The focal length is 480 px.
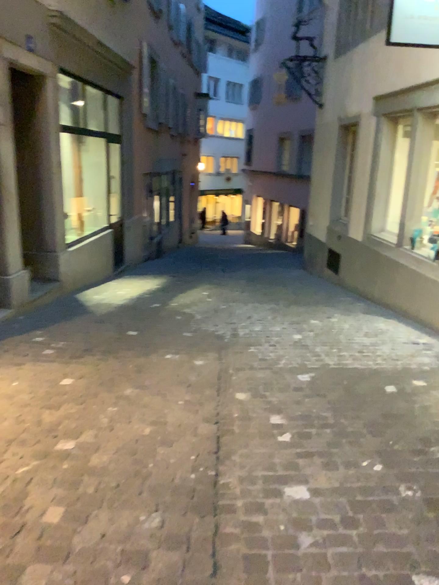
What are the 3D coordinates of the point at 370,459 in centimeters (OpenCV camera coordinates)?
(77, 88, 247)

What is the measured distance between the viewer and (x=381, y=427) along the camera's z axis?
282cm

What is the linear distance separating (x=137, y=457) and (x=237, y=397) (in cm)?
100

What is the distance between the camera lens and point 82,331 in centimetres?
460

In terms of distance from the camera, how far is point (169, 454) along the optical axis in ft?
8.01

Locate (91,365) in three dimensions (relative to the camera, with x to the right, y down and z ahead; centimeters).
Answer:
(-96, 60, 366)

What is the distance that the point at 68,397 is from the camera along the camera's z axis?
3.05 metres

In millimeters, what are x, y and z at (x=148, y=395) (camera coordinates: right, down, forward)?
(-459, 717, 3170)

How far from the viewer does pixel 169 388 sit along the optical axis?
131 inches

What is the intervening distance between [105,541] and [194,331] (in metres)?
3.13

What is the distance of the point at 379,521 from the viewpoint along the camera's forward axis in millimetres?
1979

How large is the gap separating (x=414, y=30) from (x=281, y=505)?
4.13m

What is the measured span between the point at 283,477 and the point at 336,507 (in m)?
0.31

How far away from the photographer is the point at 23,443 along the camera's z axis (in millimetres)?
2465

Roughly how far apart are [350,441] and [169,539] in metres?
1.23

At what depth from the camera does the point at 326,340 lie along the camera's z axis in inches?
183

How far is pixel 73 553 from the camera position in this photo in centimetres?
173

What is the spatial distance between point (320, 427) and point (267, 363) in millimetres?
1156
